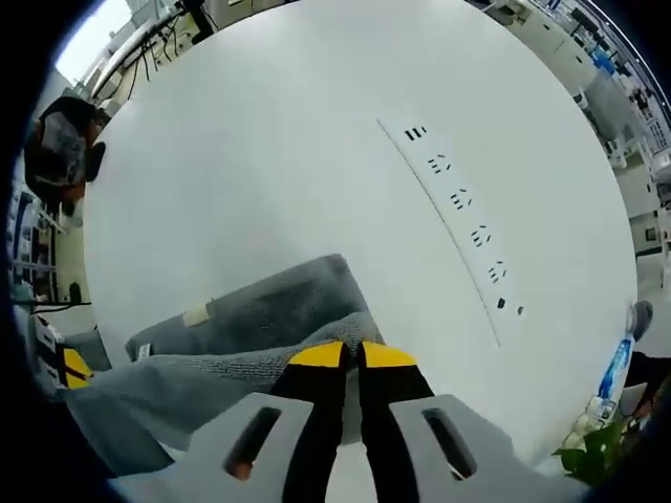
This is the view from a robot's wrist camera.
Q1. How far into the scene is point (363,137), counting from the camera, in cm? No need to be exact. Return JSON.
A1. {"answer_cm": 21}

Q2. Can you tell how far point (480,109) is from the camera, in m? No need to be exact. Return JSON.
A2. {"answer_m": 0.21}

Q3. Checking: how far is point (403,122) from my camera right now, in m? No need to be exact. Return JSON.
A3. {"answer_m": 0.21}

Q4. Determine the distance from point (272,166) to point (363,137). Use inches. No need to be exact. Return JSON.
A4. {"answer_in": 4}

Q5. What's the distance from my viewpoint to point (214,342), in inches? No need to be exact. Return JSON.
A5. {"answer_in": 7}

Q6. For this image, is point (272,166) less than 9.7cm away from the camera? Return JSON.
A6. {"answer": false}

